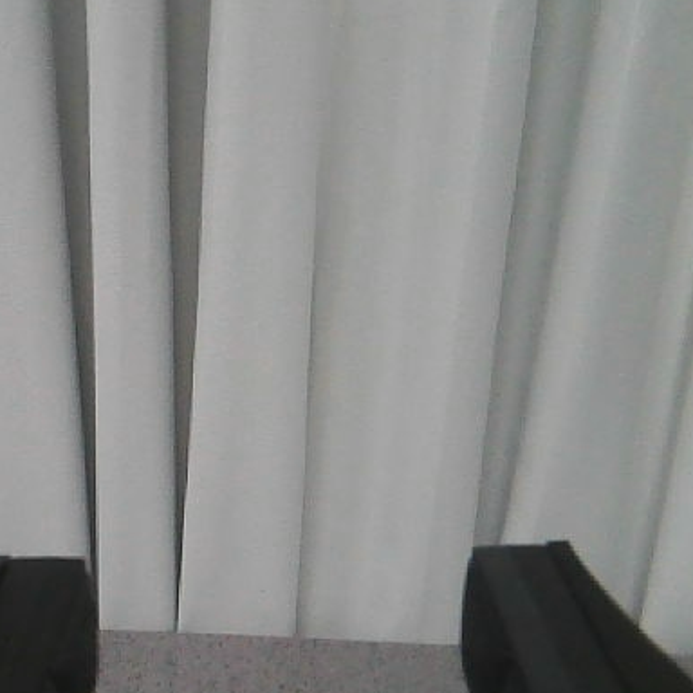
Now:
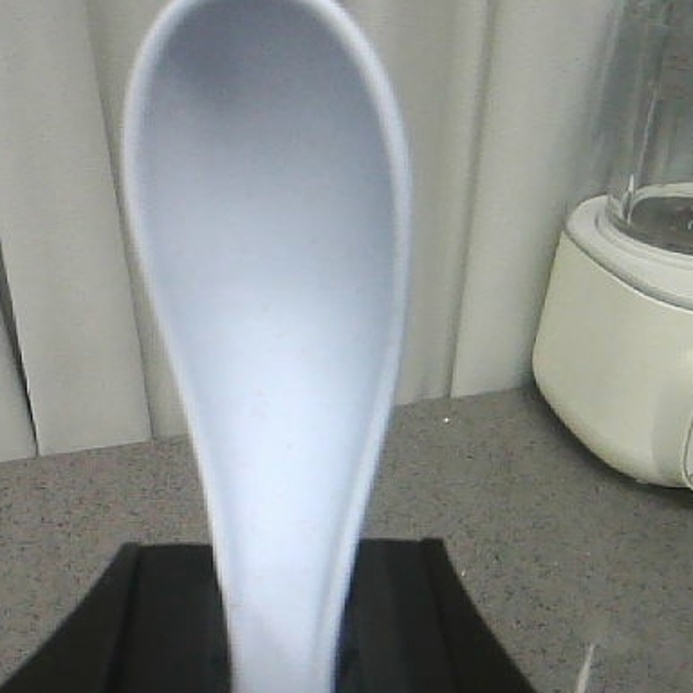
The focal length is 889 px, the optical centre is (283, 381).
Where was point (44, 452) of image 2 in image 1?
[182, 628]
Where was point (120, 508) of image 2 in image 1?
out of view
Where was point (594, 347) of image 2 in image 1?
out of view
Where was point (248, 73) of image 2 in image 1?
out of view
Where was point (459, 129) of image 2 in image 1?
[666, 357]
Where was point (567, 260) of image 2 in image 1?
out of view
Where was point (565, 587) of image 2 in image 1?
out of view
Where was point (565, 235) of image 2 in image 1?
out of view
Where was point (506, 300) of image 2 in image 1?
out of view
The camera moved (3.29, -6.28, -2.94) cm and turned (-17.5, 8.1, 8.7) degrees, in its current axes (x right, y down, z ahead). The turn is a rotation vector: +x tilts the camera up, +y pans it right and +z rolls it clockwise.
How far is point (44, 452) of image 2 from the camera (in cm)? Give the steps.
Match in image 1: (182, 628)
Lens distortion: small
With the camera's turn undone = (182, 628) rotated by (17.5, -8.1, -8.7) degrees = (76, 375)
Shift in y = 375 - 452 = -77 px
Pixels from centre = 375 - 381 = -6 px
Depth = (focal length × move down - pixels from centre × move ahead) / shift = (889 × (-6.28) - (-6) × (-2.94)) / (-77) = (-5582.92 - 17.64) / (-77) = -5600.56 / (-77) = 72.7 cm
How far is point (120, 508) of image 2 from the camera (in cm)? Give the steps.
Match in image 1: out of view, so can't triangulate
Depth ≈ 67.0 cm
